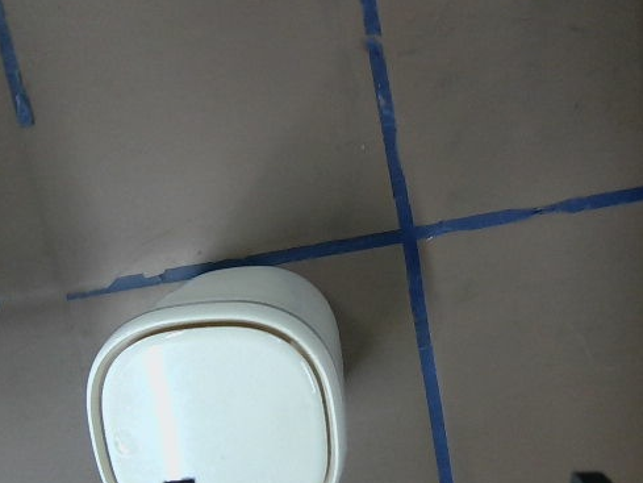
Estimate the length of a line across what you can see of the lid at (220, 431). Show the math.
Actual size ~ 11.6 cm
Endpoints: (102, 439), (327, 424)
Size in the image = sqrt((327 - 102)**2 + (439 - 424)**2) = 225 px
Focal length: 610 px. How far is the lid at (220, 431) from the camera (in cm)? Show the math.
Distance = focal length * actual size / size in the image = 610 * 11.6 / 225 = 31.4 cm
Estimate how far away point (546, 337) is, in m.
0.437
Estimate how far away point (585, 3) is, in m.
0.390
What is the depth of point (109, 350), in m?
0.305
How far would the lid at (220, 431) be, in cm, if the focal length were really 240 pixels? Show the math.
Distance = focal length * actual size / size in the image = 240 * 11.6 / 225 = 12.4 cm
